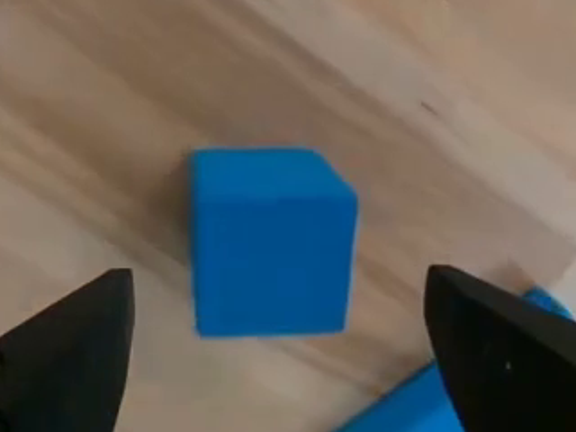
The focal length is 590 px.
In this frame rotated by 180 degrees, is the blue bar at (425, 423) to the left or right of the small blue cube at (270, 240)?
Answer: left
Working right-to-left across the frame, which of the small blue cube at (270, 240) and the blue bar at (425, 423) gets handled last, the blue bar at (425, 423) or the small blue cube at (270, 240)?
Answer: the small blue cube
